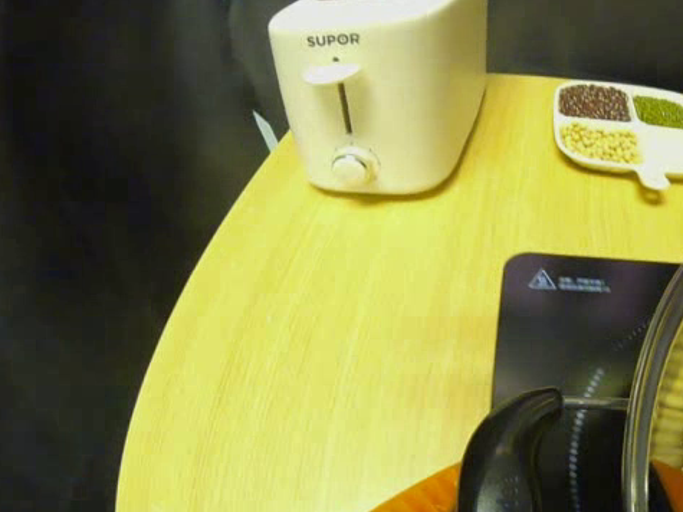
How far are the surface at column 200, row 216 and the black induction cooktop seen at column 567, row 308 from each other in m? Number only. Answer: 0.490
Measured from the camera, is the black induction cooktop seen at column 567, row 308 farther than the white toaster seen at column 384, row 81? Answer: no
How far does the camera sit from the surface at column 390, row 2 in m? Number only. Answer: 0.252
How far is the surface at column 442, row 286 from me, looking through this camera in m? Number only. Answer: 0.282
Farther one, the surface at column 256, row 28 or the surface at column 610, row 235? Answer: surface at column 256, row 28
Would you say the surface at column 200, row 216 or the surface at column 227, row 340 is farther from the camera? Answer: surface at column 200, row 216
